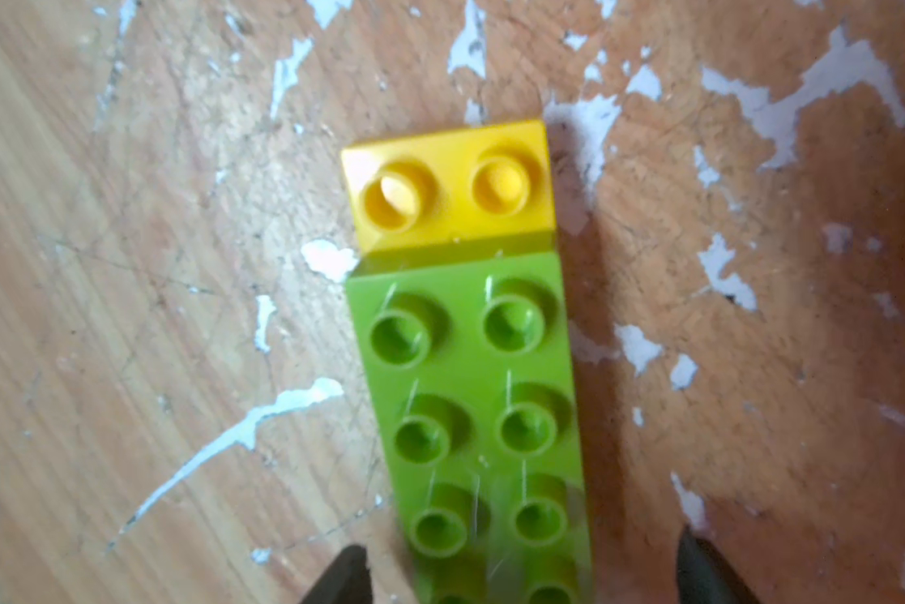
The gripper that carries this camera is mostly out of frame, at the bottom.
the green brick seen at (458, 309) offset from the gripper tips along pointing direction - 0.006 m
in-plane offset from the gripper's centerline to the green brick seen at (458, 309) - 0.011 m left / 0.046 m up
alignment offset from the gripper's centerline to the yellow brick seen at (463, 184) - 0.010 m left / 0.060 m up
